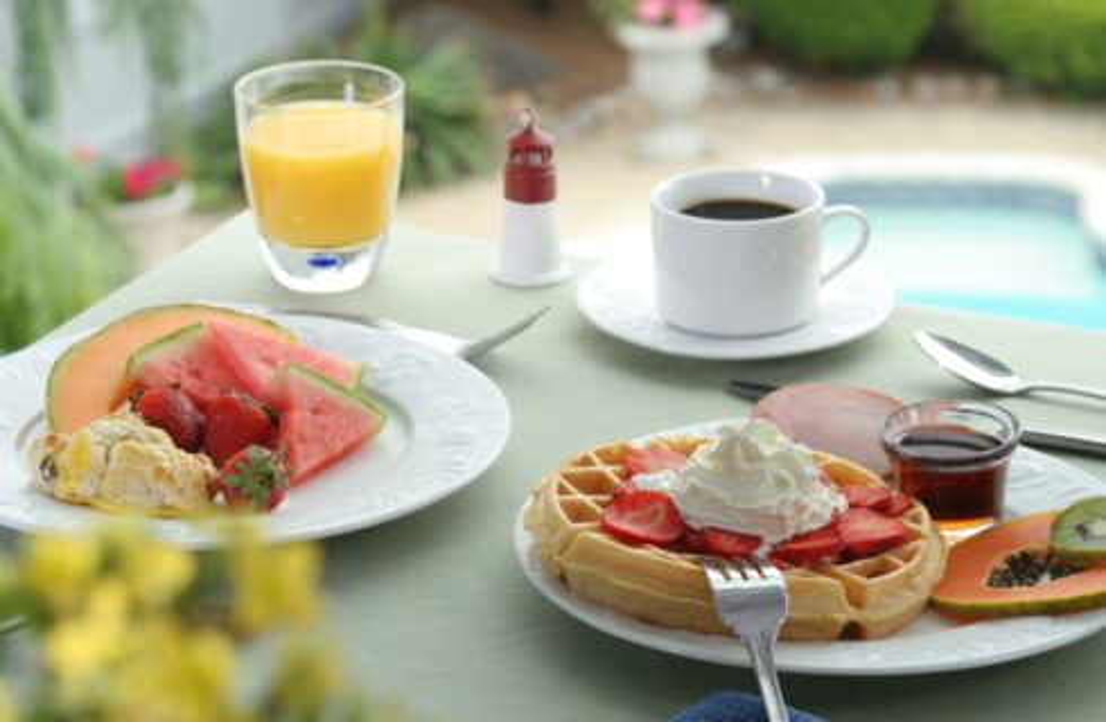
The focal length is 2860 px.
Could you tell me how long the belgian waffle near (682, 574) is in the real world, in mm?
158 millimetres
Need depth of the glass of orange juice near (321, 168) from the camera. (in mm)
1493 millimetres
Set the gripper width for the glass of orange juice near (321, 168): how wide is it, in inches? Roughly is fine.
3 inches
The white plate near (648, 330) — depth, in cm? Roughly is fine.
140 centimetres
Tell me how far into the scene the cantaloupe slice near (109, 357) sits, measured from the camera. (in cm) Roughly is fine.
130 centimetres
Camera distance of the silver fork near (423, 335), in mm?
1407 millimetres
